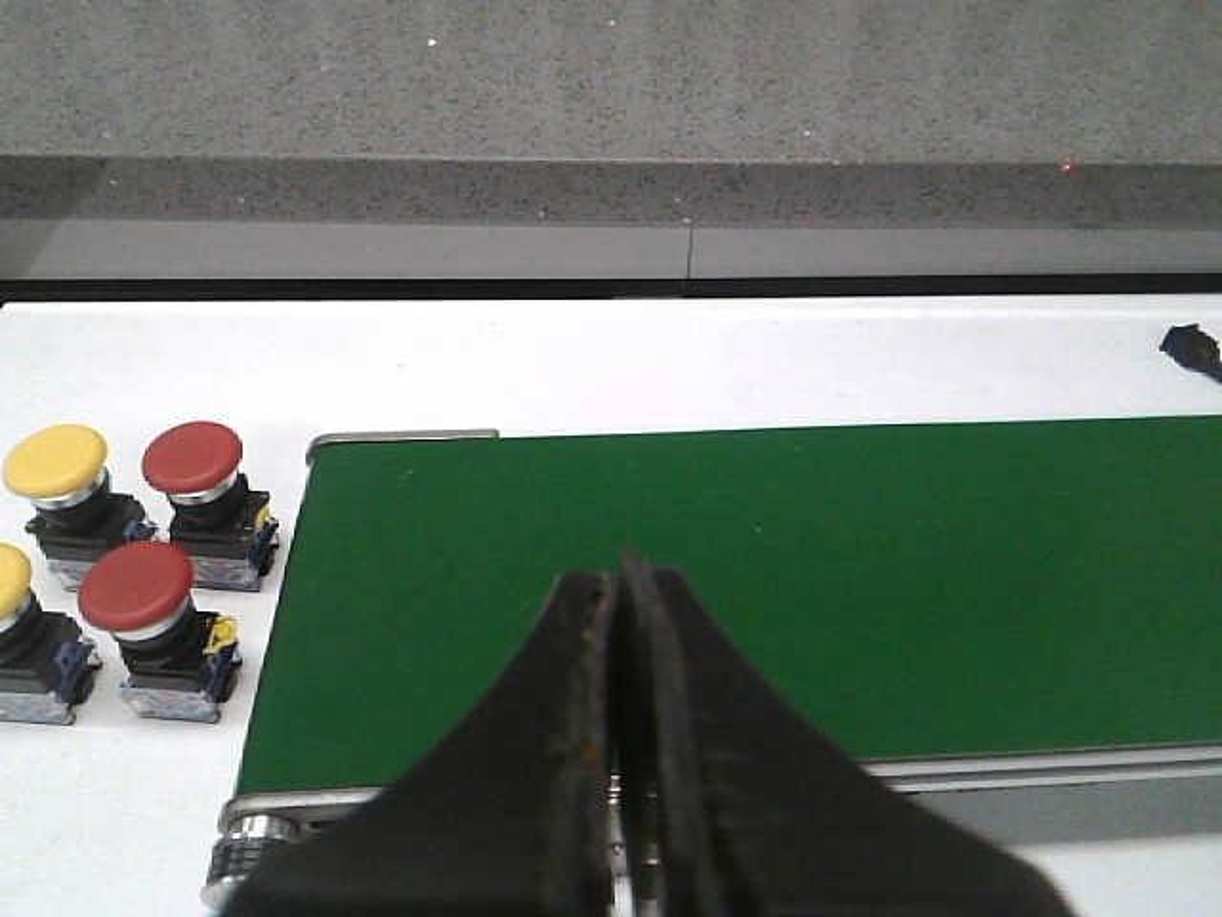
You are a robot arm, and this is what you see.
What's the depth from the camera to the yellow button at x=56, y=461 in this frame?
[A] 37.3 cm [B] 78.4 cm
A
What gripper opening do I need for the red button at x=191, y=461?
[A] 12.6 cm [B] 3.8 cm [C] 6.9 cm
B
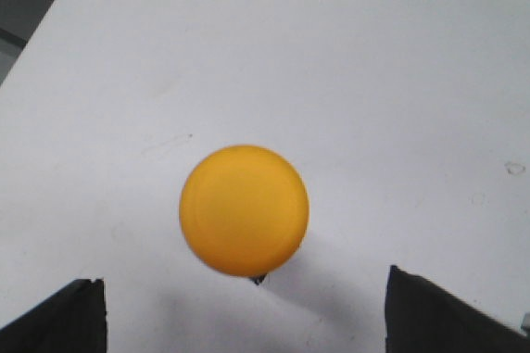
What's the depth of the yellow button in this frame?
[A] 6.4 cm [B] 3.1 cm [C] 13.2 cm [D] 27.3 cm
C
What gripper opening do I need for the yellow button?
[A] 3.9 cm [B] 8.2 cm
A
